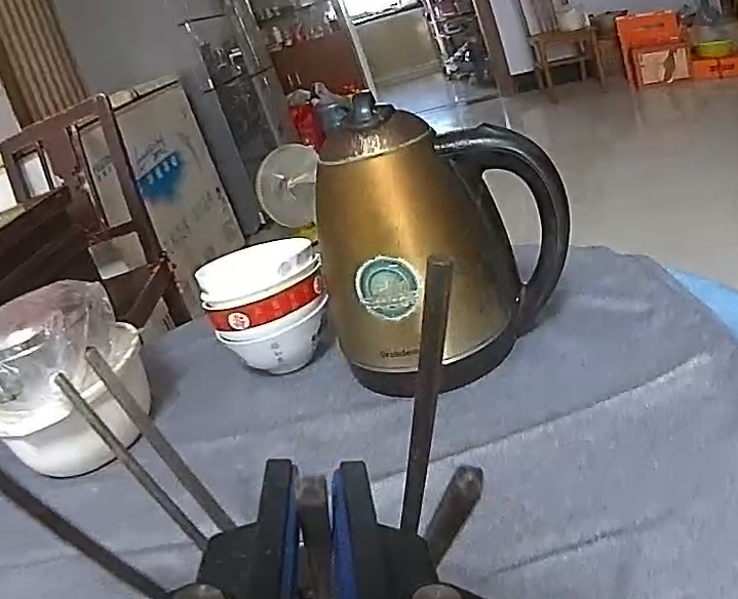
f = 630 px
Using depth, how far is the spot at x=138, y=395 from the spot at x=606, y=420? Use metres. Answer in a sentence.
Taking depth into account, the spot at x=138, y=395 and the spot at x=606, y=420 are 0.415 metres apart.

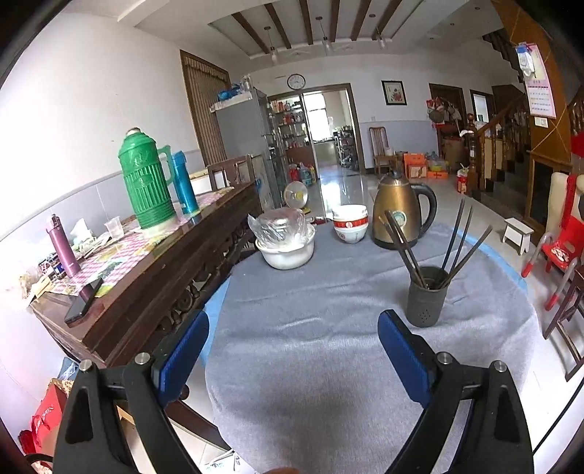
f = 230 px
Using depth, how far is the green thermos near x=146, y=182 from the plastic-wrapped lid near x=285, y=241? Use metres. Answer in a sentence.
Taking depth into account, the green thermos near x=146, y=182 and the plastic-wrapped lid near x=285, y=241 are 0.433 metres apart.

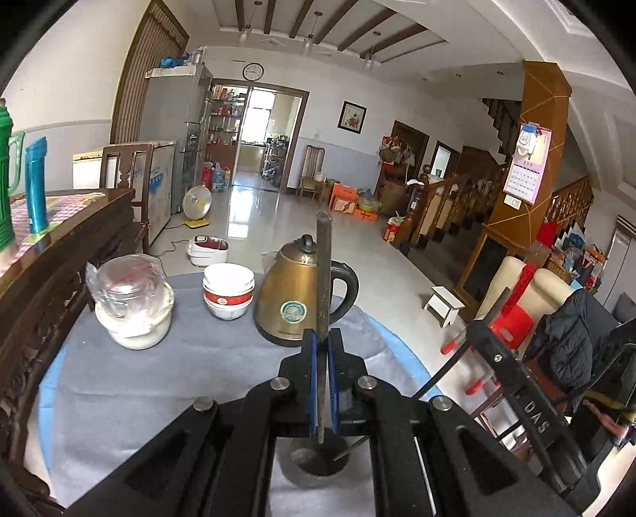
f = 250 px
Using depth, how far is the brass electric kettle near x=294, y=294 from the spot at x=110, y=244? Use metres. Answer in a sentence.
Taking depth into account, the brass electric kettle near x=294, y=294 and the spot at x=110, y=244 are 0.616 metres apart.

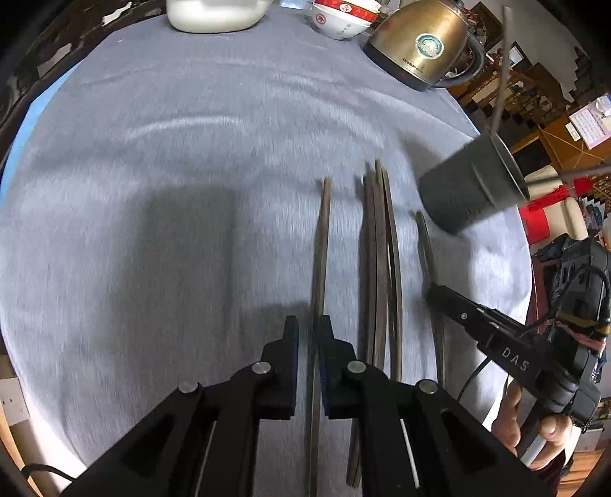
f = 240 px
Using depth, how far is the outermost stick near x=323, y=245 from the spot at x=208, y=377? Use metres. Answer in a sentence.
Taking depth into account, the outermost stick near x=323, y=245 and the spot at x=208, y=377 are 0.111 metres apart.

